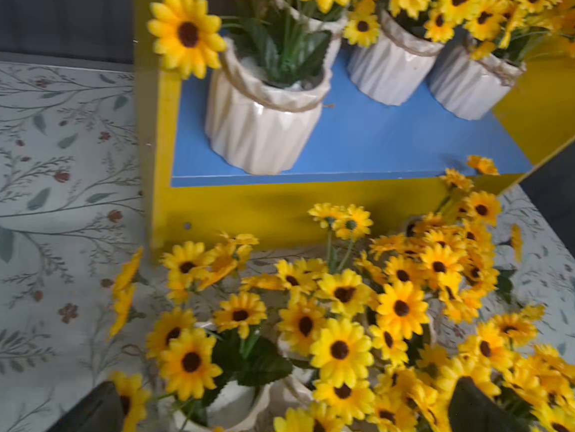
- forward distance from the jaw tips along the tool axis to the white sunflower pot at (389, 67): 13.8 inches
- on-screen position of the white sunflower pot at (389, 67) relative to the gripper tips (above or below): above
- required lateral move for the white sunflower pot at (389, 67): right
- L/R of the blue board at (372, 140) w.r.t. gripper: right
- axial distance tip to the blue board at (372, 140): 11.8 inches
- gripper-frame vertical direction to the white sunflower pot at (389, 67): up
